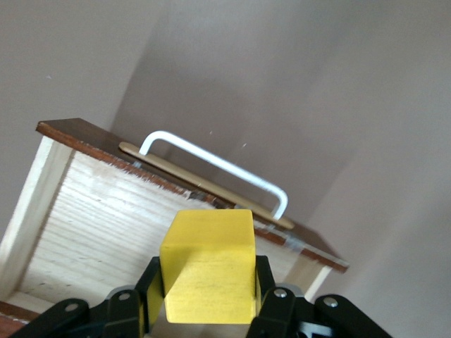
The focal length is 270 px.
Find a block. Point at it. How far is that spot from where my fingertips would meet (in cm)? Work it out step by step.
Where the fingertips would meet: pixel (209, 269), depth ~ 16.4 cm
Block: pixel (208, 265), depth ~ 14.2 cm
Ahead = object depth - fingertip depth = 14.2 - 16.4 = -2.2 cm
Right of the fingertips ~ 0.1 cm
Down from the fingertips ~ -1.0 cm
Straight-line distance = sqrt(ahead**2 + right**2 + down**2) = sqrt((-2.2)**2 + 0.1**2 + (-1.0)**2) = 2.4 cm
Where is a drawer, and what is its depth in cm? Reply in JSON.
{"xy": [106, 226], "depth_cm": 32.1}
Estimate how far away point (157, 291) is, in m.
0.139
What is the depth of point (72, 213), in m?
0.314
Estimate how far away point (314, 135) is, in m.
0.425
